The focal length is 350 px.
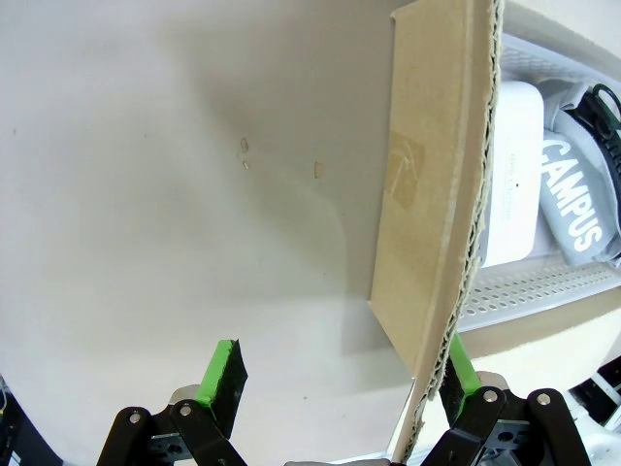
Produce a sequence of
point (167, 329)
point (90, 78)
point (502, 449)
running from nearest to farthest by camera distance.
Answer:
point (502, 449) < point (90, 78) < point (167, 329)

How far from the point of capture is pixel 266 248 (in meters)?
0.28

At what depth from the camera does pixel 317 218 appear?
27.5cm

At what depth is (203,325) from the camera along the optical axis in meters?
0.29

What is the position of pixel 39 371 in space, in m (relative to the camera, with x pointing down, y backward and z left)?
(0.129, -0.276, 0.298)

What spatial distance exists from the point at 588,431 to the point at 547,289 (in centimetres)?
57.5

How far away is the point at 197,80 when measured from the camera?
0.21 meters

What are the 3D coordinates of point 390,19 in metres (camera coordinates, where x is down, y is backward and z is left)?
(-0.170, -0.216, -0.054)

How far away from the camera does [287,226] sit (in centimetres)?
27.2

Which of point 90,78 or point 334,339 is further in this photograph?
point 334,339

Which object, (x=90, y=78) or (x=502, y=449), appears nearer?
(x=502, y=449)

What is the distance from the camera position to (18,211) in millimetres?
210

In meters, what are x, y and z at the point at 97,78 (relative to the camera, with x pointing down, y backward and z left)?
(-0.120, -0.190, 0.153)

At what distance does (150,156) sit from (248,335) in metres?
0.18

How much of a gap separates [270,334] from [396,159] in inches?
7.42

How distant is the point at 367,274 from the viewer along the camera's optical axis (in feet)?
1.01

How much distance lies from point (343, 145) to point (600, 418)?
888mm

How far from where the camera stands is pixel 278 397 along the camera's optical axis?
356 millimetres

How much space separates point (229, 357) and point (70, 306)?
0.746 feet

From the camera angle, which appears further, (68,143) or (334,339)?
(334,339)

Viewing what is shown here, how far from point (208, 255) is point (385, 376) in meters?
0.24

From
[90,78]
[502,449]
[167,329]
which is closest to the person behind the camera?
[502,449]

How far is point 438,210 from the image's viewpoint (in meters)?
0.18
